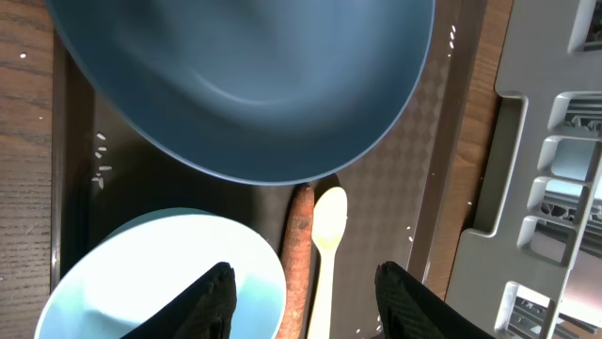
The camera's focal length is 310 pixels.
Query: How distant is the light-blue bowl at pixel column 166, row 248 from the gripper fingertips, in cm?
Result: 12.7cm
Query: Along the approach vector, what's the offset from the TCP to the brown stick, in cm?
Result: 9.7cm
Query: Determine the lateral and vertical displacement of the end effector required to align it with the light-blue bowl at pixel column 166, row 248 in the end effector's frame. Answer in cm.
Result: 8.4cm to the left and 5.4cm down
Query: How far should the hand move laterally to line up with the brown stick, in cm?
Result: 0.5cm to the left
